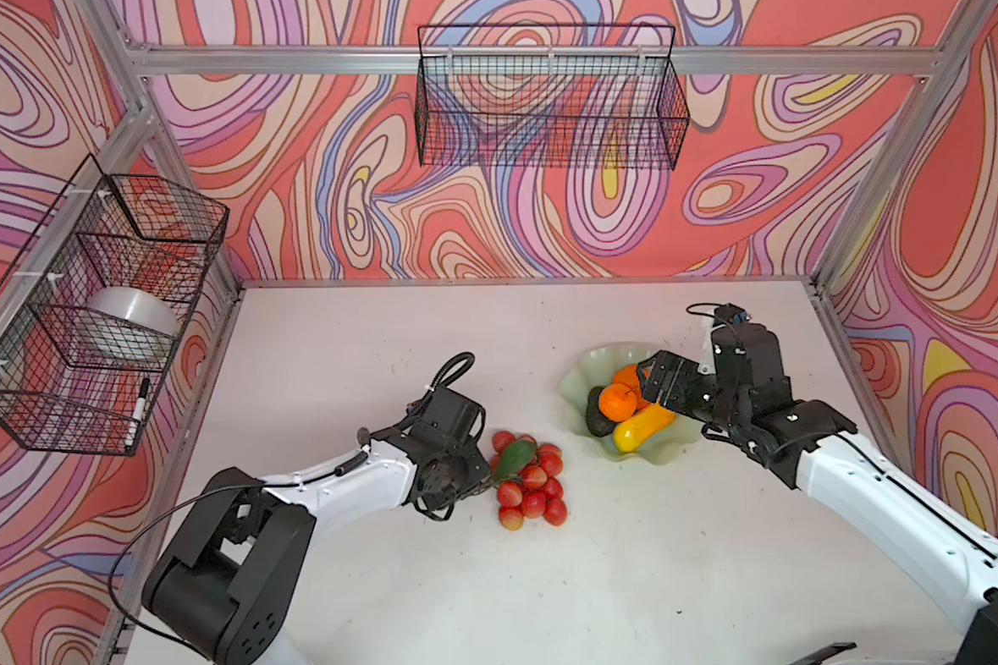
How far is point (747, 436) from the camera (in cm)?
61.9
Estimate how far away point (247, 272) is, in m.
1.251
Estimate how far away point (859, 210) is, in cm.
113.4
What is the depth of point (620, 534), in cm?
91.2
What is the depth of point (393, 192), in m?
1.120
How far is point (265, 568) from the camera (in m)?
0.456
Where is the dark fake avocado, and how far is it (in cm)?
(598, 425), 97.7 cm
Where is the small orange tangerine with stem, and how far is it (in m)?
(617, 403), 0.962 m
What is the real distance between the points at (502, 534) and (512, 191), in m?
0.602
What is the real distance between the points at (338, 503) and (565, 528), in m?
0.458
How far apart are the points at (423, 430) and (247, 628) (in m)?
0.318
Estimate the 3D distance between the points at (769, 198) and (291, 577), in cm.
104.1
